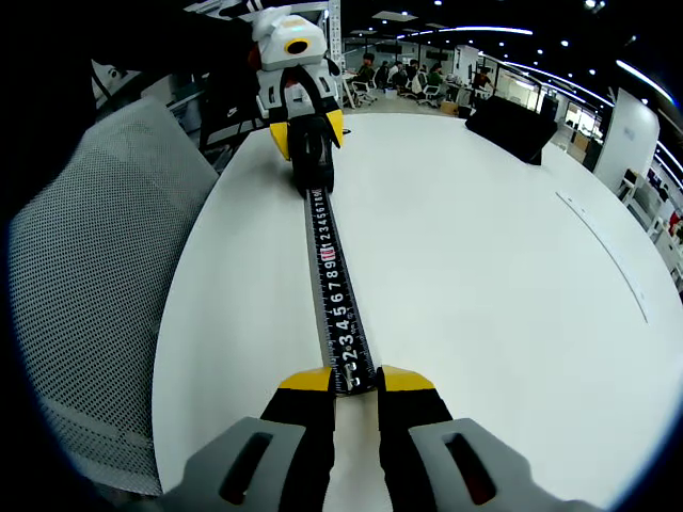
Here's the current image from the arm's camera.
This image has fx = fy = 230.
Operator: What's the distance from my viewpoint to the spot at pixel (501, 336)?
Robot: 13.2 centimeters
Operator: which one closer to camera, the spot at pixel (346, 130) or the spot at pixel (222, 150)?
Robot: The spot at pixel (346, 130)
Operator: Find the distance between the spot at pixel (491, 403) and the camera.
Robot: 10.2 centimeters
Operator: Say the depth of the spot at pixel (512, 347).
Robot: 12.5 centimeters
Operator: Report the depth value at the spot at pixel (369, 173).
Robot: 28.1 centimeters
